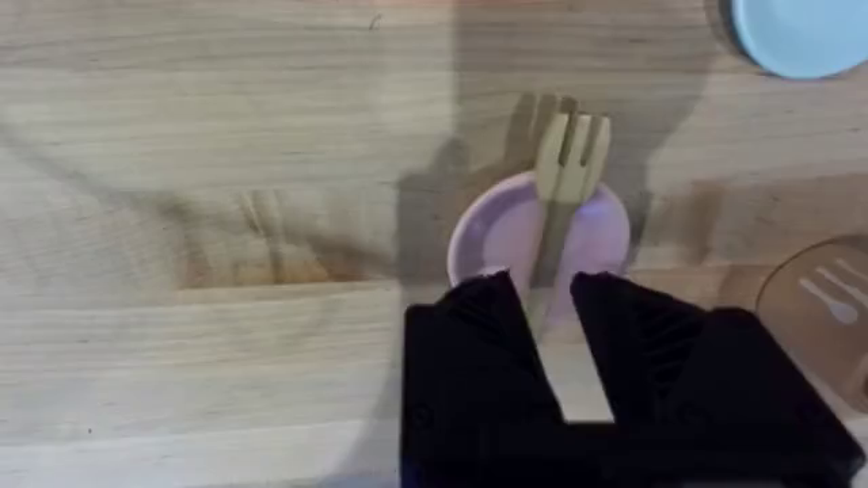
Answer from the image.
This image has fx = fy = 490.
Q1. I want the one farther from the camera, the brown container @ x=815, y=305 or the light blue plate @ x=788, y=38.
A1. The brown container sits farther back.

